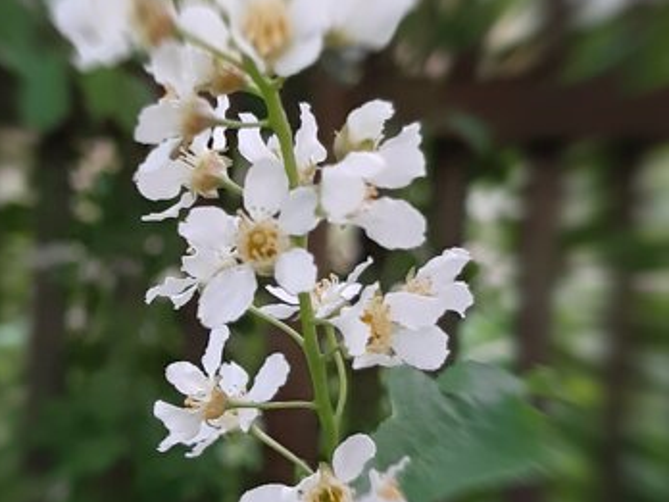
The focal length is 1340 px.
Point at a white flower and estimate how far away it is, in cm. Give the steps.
Position in the image: (335, 497)
Edges: (239, 501), (404, 495)
Size in the image = sqrt((404 - 239)^2 + (501 - 495)^2) = 165 px
Real size ≈ 1.7 cm
Depth = focal length * real size / size in the image = 1340 * 1.7 / 165 = 13.8 cm
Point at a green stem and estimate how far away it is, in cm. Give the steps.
Position in the image: (302, 301)
Edges: (268, 81), (329, 454)
Size in the image = sqrt((329 - 268)^2 + (454 - 81)^2) = 378 px
Real size ≈ 3.8 cm
Depth = focal length * real size / size in the image = 1340 * 3.8 / 378 = 13.5 cm
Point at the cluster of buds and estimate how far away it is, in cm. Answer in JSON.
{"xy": [264, 177], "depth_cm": 12.4}
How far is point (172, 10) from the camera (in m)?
0.120
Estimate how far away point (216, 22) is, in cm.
11.8
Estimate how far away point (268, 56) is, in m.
0.120
